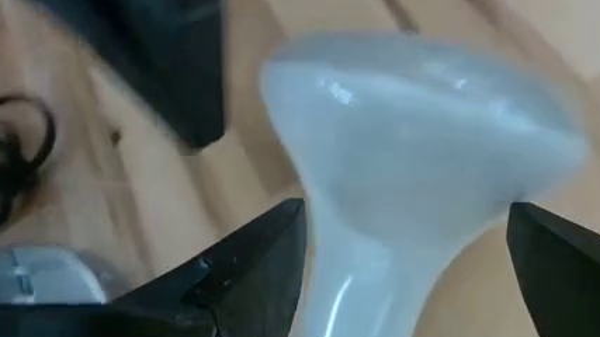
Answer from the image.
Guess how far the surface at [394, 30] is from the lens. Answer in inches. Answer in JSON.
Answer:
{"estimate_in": 7.8}
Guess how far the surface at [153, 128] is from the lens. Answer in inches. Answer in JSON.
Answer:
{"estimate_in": 8.5}
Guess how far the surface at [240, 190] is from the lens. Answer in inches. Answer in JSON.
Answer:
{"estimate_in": 7.5}
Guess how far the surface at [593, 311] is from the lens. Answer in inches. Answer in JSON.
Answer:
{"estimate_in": 2.7}
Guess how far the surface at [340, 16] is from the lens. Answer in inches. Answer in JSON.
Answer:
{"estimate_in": 8.3}
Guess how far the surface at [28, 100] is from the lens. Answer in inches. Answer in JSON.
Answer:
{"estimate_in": 9.6}
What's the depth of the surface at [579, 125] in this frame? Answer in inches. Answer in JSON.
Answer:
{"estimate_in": 6.3}
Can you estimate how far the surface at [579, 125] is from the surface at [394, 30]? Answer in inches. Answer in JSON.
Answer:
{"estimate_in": 3.4}
